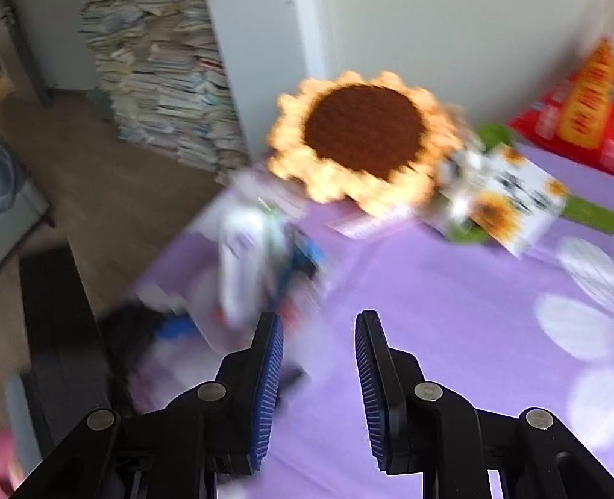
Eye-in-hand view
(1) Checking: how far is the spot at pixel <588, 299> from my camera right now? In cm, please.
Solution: 26.1
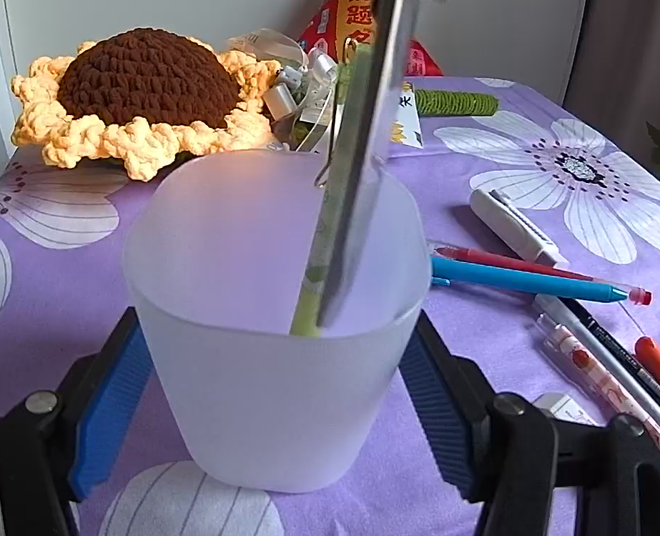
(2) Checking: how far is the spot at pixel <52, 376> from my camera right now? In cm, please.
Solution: 16.0
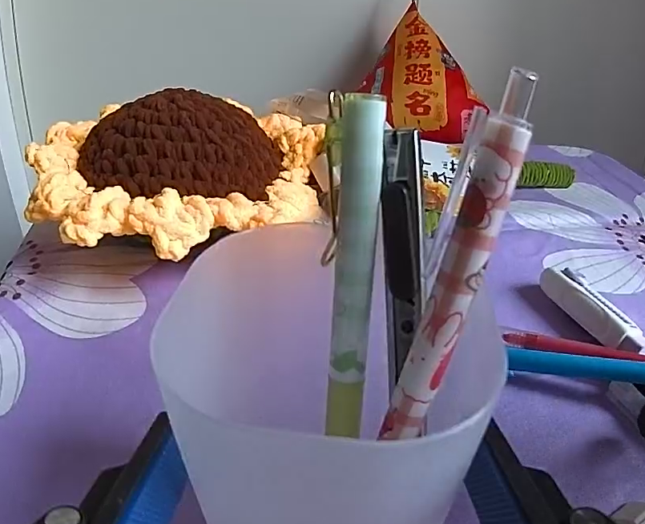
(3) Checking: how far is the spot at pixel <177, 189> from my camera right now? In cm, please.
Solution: 25.9
